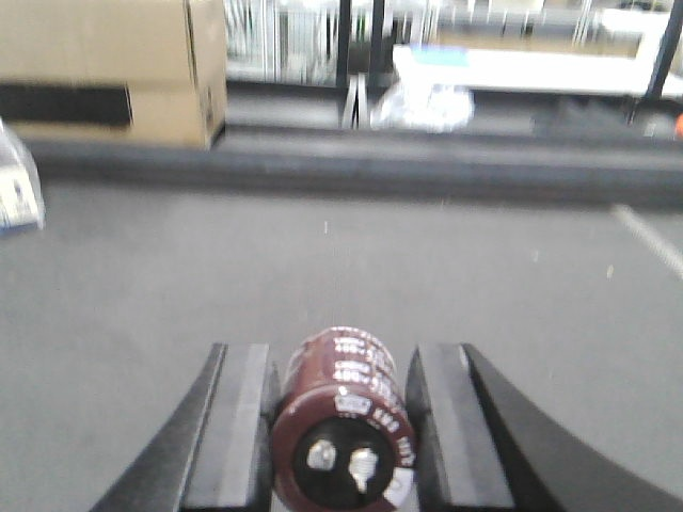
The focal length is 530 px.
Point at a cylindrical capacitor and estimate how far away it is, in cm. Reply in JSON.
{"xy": [343, 431], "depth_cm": 10.1}
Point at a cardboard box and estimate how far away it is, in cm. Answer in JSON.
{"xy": [102, 69], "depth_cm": 82.5}
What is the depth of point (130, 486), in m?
0.073
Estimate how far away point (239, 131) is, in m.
1.068
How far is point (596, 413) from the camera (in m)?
0.489
